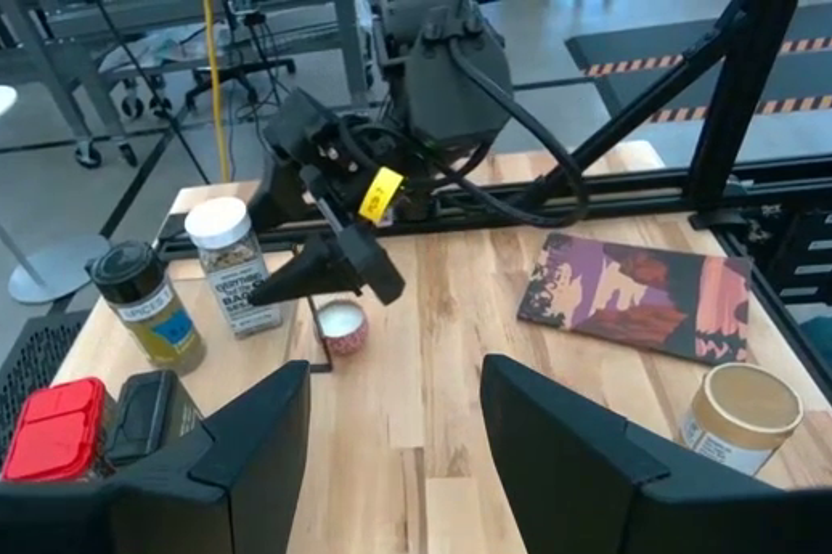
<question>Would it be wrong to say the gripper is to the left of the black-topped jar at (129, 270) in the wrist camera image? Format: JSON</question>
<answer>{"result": "yes"}</answer>
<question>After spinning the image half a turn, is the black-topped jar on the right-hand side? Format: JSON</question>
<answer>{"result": "yes"}</answer>
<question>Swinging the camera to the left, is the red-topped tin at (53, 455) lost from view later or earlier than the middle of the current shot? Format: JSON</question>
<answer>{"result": "later"}</answer>
